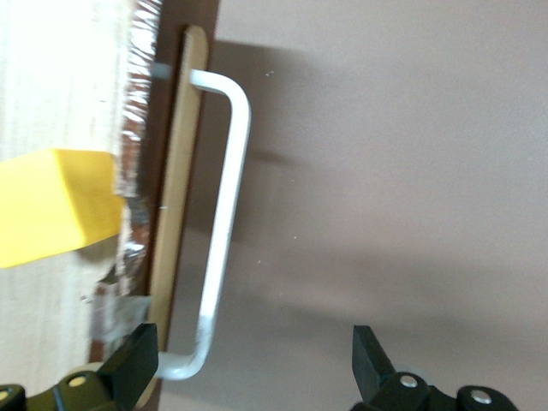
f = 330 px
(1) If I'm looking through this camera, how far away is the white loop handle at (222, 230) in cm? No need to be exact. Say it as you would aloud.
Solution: seventeen centimetres
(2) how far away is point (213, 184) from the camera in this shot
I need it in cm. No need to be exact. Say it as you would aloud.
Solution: thirty-two centimetres
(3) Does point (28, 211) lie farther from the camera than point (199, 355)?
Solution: no
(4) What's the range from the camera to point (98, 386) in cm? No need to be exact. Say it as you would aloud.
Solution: ten centimetres
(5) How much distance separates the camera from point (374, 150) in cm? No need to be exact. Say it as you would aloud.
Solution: twenty-nine centimetres
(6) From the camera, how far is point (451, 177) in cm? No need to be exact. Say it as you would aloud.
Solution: twenty-nine centimetres
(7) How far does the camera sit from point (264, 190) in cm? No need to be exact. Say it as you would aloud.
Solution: thirty-one centimetres
